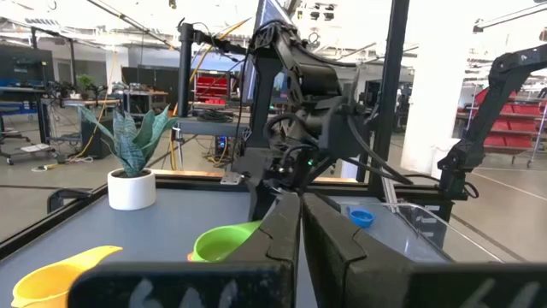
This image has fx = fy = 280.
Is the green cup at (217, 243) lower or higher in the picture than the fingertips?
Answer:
lower
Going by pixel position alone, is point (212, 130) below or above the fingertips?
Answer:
above
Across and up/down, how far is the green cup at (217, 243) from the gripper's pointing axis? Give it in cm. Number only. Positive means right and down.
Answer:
[-9.3, 19.0]
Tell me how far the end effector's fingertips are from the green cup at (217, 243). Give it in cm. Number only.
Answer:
31.0
